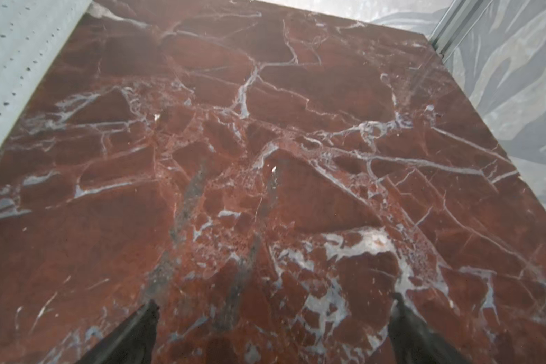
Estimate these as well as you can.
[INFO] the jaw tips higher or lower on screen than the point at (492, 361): Higher.
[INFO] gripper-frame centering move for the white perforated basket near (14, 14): Left 161 mm, then up 110 mm.
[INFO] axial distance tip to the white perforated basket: 118 mm.
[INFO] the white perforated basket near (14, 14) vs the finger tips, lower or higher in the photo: Higher.
